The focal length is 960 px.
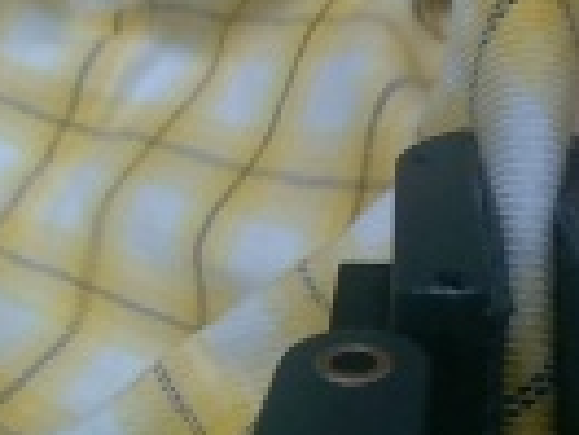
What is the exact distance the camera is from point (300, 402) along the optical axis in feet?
0.222

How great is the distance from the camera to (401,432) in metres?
0.063

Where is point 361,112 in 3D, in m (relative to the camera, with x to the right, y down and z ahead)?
(0.014, -0.020, 0.177)

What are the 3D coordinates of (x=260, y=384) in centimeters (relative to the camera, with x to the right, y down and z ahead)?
(-0.3, 2.2, 12.8)

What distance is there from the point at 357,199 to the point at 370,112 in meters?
0.017

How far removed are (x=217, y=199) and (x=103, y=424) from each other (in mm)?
53

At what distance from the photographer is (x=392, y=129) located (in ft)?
0.567

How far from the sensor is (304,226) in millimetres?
171

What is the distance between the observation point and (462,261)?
7.8 centimetres

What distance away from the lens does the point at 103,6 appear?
0.702 ft

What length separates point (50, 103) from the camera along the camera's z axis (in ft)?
0.680

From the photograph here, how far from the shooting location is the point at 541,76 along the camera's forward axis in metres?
0.090

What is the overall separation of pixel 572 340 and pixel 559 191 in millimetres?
16

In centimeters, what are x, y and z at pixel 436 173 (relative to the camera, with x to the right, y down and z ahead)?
(1.5, -0.4, 9.2)

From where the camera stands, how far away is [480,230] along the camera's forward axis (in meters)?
0.082
